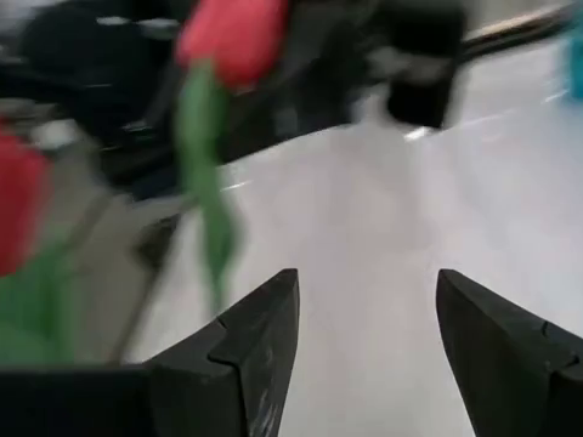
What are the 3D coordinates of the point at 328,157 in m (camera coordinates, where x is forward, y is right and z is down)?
(0.653, 0.063, -0.101)

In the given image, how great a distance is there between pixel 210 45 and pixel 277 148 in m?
0.567

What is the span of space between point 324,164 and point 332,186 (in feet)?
0.214

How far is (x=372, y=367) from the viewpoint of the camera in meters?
0.350

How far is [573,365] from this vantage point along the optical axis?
5.5 centimetres

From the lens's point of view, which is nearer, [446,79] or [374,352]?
[446,79]

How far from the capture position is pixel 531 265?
36.8 cm

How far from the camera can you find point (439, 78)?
184mm

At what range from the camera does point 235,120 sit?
0.158 meters

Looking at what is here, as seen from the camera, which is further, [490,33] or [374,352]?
[490,33]

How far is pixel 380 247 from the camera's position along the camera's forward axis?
46.0 cm

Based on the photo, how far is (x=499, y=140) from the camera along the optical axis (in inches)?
21.15

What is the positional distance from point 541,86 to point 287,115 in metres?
0.627

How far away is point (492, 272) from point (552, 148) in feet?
0.757

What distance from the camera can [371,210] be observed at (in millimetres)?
514

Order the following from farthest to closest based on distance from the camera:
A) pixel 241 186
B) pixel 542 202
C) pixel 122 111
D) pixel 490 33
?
1. pixel 122 111
2. pixel 490 33
3. pixel 241 186
4. pixel 542 202

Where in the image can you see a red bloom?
[236,38]

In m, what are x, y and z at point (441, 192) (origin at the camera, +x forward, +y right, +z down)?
(0.495, 0.195, -0.034)
